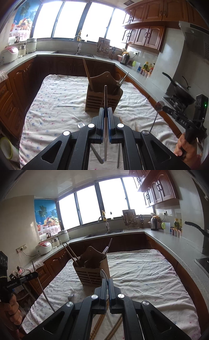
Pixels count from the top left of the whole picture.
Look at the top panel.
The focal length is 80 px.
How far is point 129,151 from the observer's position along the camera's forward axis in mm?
45

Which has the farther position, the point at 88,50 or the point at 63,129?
the point at 88,50

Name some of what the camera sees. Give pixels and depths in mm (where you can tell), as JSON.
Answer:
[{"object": "wok", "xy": [181, 90]}, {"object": "thin metal utensil handle", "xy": [105, 94]}, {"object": "sink", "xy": [73, 53]}, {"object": "spoon", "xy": [158, 105]}, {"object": "wrinkled dotted cloth", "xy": [58, 99], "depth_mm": 401}, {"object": "fork", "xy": [81, 125]}]

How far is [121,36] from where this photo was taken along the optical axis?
6.010 feet

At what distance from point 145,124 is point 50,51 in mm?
1853

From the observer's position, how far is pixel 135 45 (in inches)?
62.39

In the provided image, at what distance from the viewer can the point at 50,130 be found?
0.24 meters

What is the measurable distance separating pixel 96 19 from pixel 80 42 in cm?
68.8

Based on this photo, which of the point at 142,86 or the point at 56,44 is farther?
the point at 56,44

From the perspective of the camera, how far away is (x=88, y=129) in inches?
2.86

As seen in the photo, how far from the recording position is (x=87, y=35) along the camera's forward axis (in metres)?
1.51

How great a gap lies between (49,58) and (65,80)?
0.91 meters

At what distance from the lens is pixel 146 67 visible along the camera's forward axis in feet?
4.72

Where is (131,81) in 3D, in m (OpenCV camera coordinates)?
(0.340, -0.095, 1.021)

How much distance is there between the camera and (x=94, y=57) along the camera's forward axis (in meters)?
1.43

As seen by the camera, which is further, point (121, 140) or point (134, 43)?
point (134, 43)

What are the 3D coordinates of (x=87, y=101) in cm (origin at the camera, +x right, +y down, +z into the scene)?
(-7.9, 5.7, 36.6)

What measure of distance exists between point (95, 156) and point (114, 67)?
147.9 centimetres
